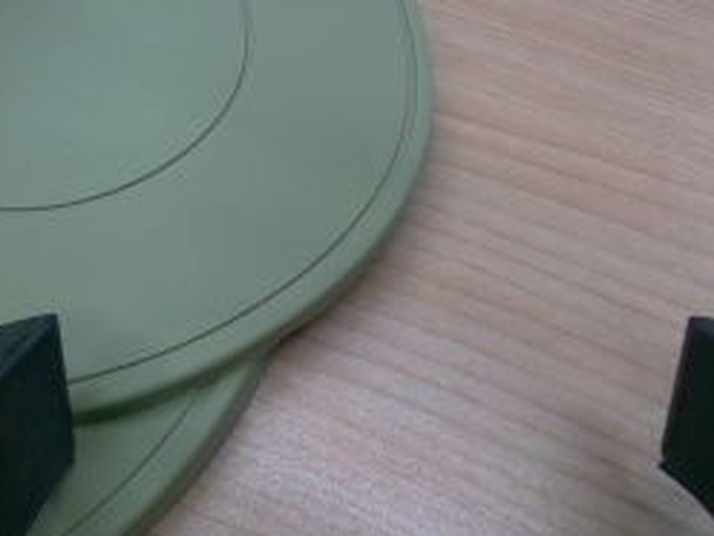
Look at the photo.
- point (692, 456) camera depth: 3 inches.
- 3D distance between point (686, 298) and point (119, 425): 4 inches.
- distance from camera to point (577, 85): 6 inches.
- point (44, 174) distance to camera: 4 inches.
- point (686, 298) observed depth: 5 inches.
